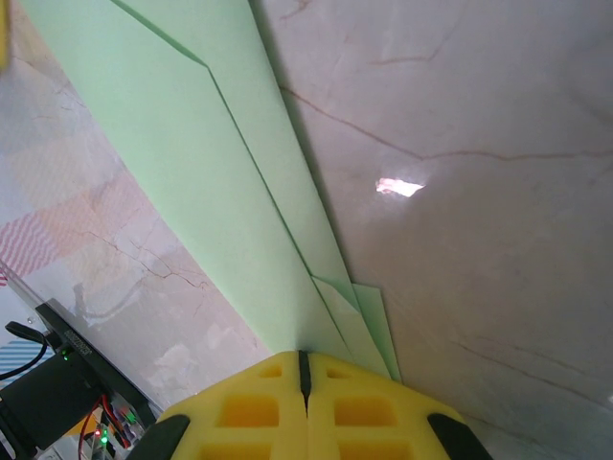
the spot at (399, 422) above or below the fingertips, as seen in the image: Below.
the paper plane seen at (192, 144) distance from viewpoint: 7.8 cm.
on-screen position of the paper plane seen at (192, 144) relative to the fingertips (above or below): Above.
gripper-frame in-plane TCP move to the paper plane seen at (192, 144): Left by 2.4 cm / up by 5.4 cm.
